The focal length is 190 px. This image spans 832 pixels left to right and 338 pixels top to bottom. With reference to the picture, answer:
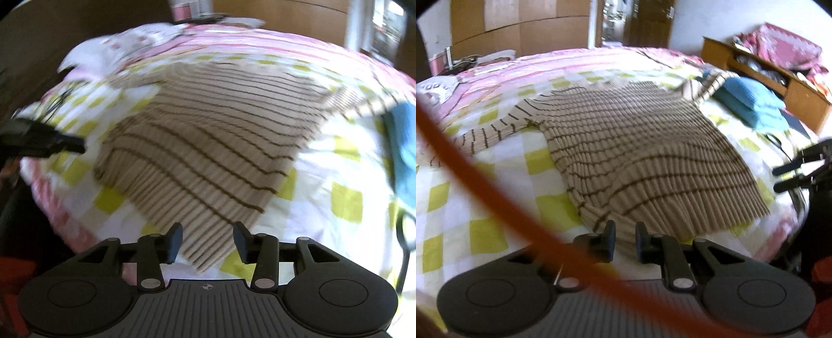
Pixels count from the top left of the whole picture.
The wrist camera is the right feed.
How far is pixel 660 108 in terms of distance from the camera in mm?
426

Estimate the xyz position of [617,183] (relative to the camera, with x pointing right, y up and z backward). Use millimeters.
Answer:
(-11, -3, -250)

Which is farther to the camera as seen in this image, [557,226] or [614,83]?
[614,83]

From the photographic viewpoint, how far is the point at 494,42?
1319 mm

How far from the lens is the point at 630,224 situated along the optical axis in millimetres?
213

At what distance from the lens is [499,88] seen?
1.850ft

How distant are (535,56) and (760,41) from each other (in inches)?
75.54

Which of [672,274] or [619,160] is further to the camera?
[619,160]

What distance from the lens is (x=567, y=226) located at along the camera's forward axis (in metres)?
0.218

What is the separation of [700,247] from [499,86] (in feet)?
2.743

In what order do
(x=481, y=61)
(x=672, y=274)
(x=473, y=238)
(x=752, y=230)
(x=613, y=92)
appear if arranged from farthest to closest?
1. (x=481, y=61)
2. (x=613, y=92)
3. (x=752, y=230)
4. (x=473, y=238)
5. (x=672, y=274)

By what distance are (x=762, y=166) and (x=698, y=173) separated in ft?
0.654

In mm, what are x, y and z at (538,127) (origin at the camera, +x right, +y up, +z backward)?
(-167, 103, -336)

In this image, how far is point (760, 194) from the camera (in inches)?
10.84

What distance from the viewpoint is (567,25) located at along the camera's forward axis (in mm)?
1632

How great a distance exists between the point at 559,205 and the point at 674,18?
2889 mm

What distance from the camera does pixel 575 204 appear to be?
23.6cm
